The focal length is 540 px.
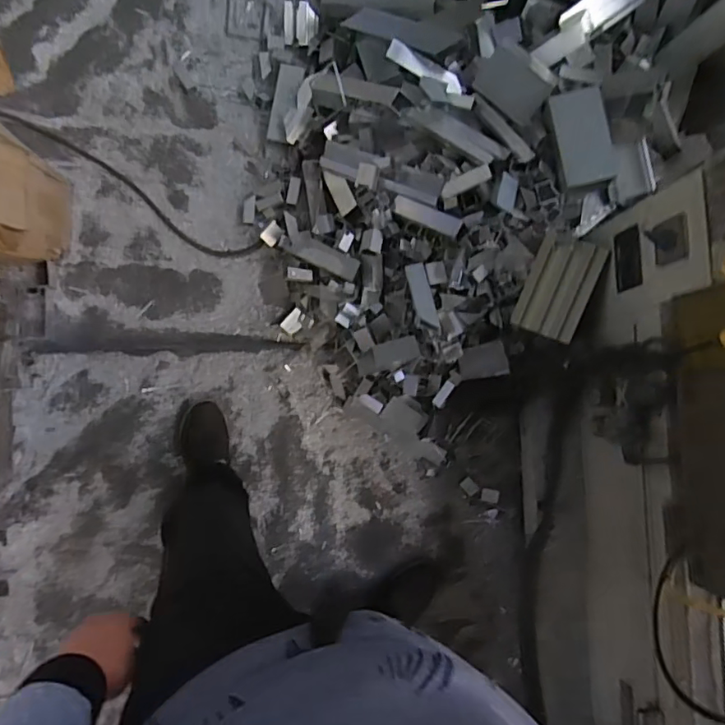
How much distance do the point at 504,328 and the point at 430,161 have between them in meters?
0.414

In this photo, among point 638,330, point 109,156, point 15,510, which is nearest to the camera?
point 638,330

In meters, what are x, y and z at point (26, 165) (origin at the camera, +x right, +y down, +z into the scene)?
(-0.672, -0.394, 1.088)

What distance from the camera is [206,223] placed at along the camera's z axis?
131.9 centimetres

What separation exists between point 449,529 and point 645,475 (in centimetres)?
49.8

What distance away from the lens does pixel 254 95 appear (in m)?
1.364

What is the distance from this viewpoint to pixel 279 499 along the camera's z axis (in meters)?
1.289

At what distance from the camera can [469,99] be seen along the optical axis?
126.5 centimetres

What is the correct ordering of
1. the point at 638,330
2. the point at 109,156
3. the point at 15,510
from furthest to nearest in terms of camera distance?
the point at 109,156 > the point at 15,510 > the point at 638,330

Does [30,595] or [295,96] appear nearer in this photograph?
[30,595]

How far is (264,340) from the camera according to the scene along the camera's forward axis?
4.304 feet

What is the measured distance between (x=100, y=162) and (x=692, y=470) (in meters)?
1.367

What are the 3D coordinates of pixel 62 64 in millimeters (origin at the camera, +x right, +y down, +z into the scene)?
(-710, -704, 1285)

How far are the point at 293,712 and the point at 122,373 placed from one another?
108.4cm

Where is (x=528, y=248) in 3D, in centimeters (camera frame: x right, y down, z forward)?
(36.8, -25.3, 120.9)

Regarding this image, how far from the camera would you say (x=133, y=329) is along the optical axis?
1.255 meters

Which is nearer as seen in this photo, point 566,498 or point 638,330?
point 638,330

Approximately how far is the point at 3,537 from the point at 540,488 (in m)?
1.173

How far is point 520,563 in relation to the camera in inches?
50.85

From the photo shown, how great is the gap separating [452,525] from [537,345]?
0.492 metres

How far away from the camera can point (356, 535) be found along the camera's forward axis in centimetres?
132.1

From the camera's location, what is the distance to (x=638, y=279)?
1.052 metres

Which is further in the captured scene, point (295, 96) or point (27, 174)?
point (295, 96)
